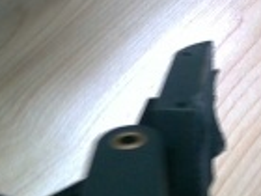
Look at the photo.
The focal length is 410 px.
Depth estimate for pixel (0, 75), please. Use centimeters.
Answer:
23.2 cm
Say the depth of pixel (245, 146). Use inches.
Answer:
8.8 in
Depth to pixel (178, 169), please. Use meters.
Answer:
0.081 m
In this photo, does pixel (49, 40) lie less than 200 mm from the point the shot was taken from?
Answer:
Nope
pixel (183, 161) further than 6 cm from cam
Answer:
Yep
